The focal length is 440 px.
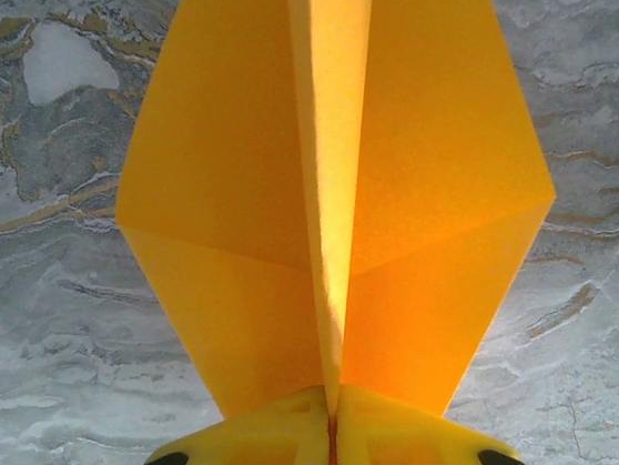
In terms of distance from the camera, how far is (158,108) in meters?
0.076

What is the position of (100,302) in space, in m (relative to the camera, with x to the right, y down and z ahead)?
(-0.055, 0.018, 0.116)

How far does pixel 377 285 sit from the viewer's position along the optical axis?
8.0 centimetres

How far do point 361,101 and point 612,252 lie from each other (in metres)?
0.097

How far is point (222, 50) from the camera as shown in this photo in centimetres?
7.5

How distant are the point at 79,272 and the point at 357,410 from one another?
0.267ft

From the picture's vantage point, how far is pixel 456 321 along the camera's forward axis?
0.086 meters

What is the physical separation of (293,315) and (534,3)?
0.334ft

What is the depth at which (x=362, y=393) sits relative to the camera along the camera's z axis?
82 millimetres

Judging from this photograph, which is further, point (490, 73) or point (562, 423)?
point (562, 423)

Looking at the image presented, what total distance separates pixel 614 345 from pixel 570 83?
7.9 centimetres

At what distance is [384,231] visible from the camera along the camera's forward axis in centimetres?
7.7

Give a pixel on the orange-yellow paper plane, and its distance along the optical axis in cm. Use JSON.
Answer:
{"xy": [332, 200], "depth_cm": 7.1}

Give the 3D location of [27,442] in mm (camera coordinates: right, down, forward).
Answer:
(-78, 58, 120)

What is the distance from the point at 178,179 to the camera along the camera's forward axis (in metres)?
0.074

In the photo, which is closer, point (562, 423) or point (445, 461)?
point (445, 461)

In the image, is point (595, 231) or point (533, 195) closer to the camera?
point (533, 195)

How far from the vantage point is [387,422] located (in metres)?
0.071
